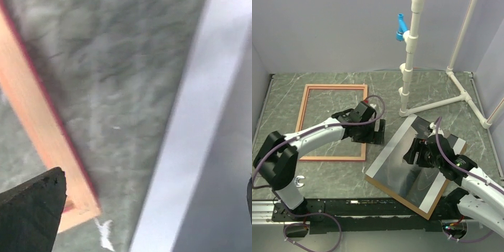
Operator: If I'm looking through this camera, how far away is the spot at (215, 42) in cm?
Robot: The spot at (215, 42) lies at roughly 20.8 centimetres from the camera.
Operator: Can you tell how far the spot at (52, 213) is from the camera in cm?
Robot: Looking through the camera, the spot at (52, 213) is about 13.6 centimetres away.
Operator: If I drew a straight line from the spot at (52, 213) to the spot at (215, 42), how long would it be in cm?
Robot: Between the spot at (52, 213) and the spot at (215, 42), the distance is 15.1 centimetres.
Operator: For the spot at (122, 29) and the spot at (247, 209), which is farther from the camera?
Robot: Out of the spot at (122, 29) and the spot at (247, 209), the one further from the camera is the spot at (247, 209).
Operator: Please determine how far apart the spot at (238, 48) and the spot at (74, 85) are. Use cm.
Robot: The estimated distance from the spot at (74, 85) to the spot at (238, 48) is 11.6 centimetres.
Operator: What is the distance between the camera and the spot at (191, 187) in cm?
Robot: The estimated depth of the spot at (191, 187) from the camera is 24.5 centimetres.
Operator: How far does the spot at (74, 85) lie from the point of view of this shot in cm?
Robot: The distance from the camera to the spot at (74, 85) is 20.5 centimetres.
